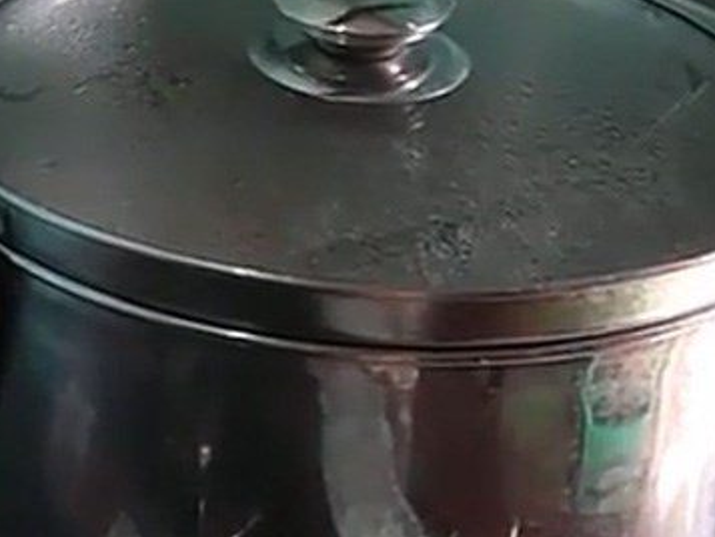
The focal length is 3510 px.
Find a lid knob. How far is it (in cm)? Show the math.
Pixel: (363, 33)
Endpoints: (273, 27), (463, 53)
Span in the image = sqrt((463 - 273)^2 + (53 - 27)^2) = 192 px
Real span: about 5.5 cm
Depth = focal length * real span / span in the image = 3510 * 5.5 / 192 = 100.5 cm
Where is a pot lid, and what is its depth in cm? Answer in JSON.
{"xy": [391, 105], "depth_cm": 100.6}
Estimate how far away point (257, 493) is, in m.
0.908
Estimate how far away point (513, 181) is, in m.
0.977
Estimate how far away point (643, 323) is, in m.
0.888
